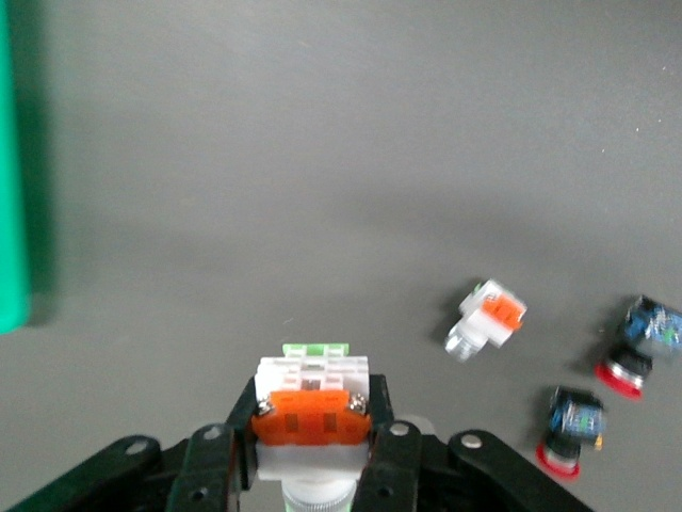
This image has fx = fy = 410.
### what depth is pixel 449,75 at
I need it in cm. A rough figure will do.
29

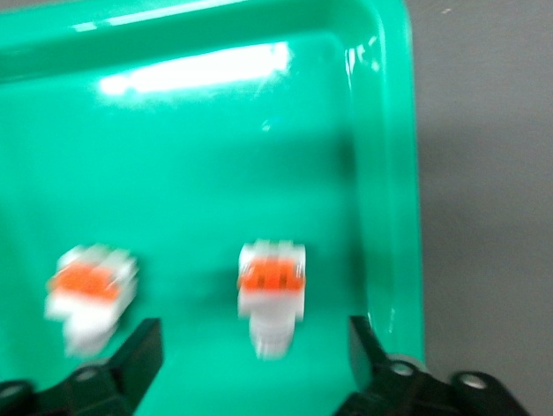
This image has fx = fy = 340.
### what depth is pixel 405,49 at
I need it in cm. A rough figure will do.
15

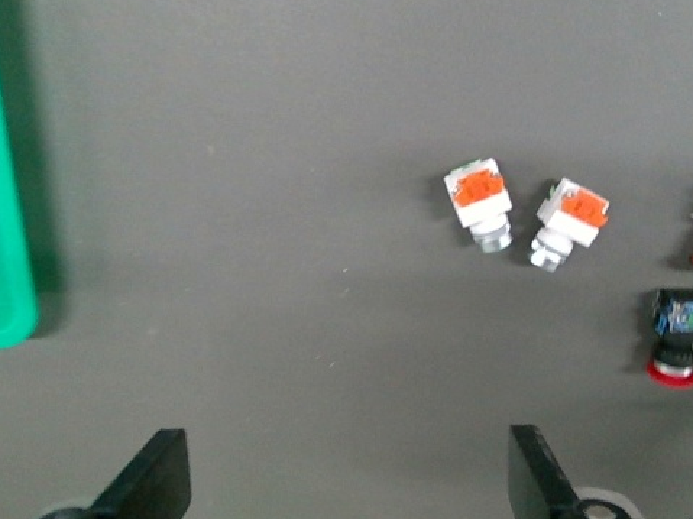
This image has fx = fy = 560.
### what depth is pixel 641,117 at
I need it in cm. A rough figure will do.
38

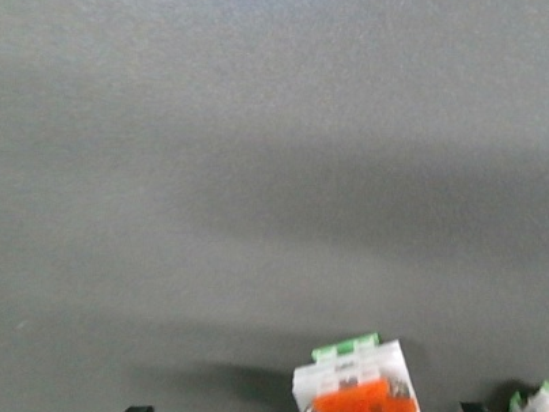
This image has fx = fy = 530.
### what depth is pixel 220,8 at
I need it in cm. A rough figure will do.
16

